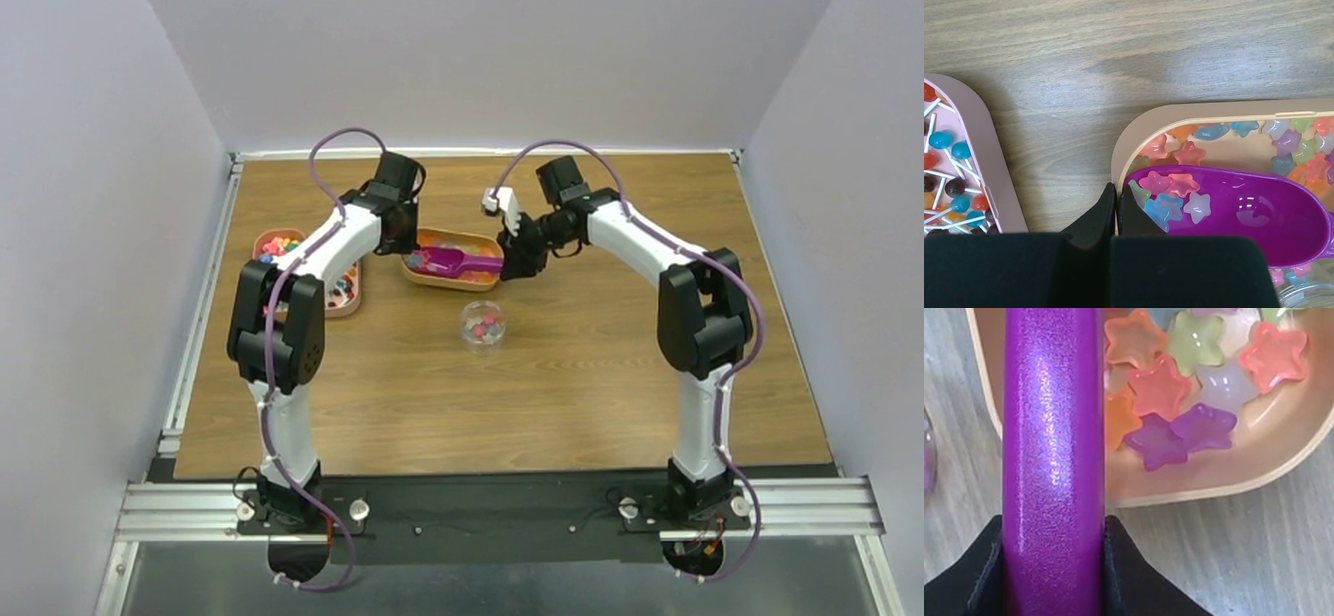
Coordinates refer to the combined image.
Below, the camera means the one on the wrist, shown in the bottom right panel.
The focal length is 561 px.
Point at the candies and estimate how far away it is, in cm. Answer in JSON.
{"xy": [1191, 345], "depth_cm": 18.2}
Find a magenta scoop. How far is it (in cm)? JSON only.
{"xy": [1048, 367], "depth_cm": 12.4}
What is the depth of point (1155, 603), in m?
0.089
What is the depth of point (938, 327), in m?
0.222
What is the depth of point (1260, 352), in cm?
17.7
